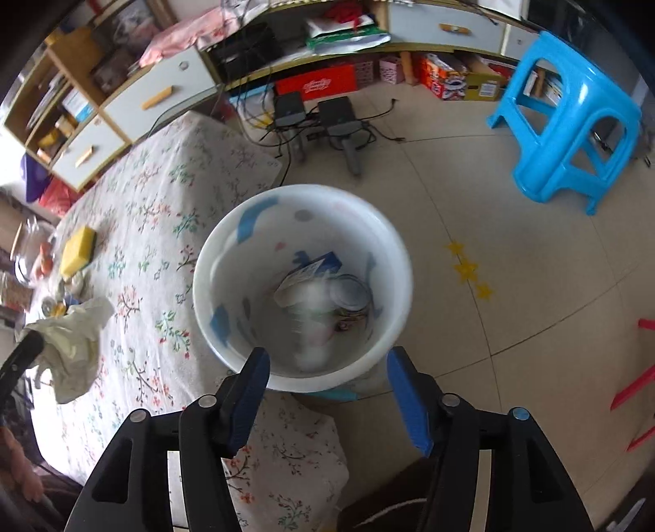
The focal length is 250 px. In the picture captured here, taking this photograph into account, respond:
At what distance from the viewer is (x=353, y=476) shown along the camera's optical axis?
0.406 meters

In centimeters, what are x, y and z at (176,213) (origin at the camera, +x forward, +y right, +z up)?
(23.9, -17.2, 8.4)

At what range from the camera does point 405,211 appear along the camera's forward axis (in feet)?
1.801

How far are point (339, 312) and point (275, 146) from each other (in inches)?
23.89

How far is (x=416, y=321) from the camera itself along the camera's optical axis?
0.477 metres

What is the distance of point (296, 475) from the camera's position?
0.220 metres

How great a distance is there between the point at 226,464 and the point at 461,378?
1.457 ft

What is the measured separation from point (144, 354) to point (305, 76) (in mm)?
902

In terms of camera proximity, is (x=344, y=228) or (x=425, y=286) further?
(x=425, y=286)

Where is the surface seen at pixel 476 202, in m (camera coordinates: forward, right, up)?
(0.529, 0.370, 0.214)

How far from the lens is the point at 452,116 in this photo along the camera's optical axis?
0.625 metres

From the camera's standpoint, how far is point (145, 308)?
0.686 feet

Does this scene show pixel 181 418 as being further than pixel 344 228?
No

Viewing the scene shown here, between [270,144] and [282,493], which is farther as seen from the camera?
[270,144]

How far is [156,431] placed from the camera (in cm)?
5.9

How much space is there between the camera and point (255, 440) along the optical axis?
19.0cm

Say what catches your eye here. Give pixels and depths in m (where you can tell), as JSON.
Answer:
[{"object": "blue plastic stool", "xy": [569, 119]}, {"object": "blue carton", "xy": [317, 264]}, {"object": "white bin", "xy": [303, 282], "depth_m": 0.330}]

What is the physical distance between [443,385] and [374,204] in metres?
0.425
